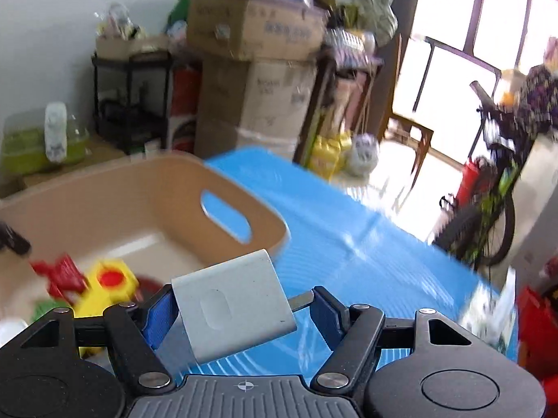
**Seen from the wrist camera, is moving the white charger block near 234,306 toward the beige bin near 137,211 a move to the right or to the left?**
Left

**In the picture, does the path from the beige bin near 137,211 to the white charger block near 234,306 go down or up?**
Down

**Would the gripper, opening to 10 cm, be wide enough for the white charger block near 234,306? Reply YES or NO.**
YES

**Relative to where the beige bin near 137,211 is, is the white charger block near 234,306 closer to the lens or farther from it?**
Closer

